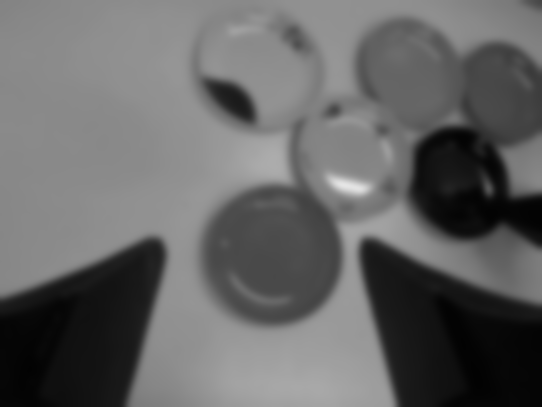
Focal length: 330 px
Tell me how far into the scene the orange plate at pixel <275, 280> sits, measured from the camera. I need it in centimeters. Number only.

36.1

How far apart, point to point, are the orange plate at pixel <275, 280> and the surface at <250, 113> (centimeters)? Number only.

19.1

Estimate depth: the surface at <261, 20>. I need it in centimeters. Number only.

40.4

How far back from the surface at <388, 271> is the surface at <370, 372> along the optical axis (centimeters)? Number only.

25.8

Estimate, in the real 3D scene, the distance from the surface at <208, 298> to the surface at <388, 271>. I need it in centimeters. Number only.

26.4

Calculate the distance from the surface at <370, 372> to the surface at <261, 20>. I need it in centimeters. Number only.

43.7

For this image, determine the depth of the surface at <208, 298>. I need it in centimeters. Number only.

34.7

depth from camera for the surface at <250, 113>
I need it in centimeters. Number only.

38.1

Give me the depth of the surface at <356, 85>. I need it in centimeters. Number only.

42.5

